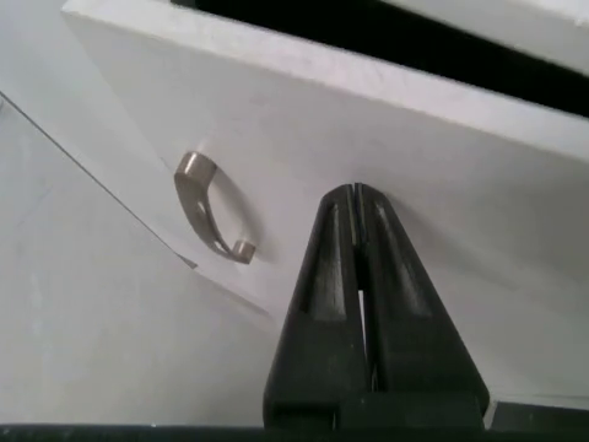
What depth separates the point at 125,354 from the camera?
90.2cm

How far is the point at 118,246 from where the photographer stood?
39.08 inches

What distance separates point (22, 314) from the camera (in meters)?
0.968

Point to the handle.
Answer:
(211,221)

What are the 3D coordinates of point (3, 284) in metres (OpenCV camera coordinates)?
(-0.691, 0.150, 1.001)

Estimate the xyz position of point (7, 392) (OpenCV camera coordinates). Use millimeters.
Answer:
(-627, 377, 925)

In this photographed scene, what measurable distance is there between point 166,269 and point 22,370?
37.9 centimetres

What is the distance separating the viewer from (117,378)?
0.892 m

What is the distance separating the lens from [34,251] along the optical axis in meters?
1.018

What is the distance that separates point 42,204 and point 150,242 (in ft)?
1.080

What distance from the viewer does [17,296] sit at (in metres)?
0.985

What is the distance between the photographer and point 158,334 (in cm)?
90.2

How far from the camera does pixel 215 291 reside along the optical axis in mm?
915

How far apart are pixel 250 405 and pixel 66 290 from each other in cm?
51.0

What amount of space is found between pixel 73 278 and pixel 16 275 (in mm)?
145
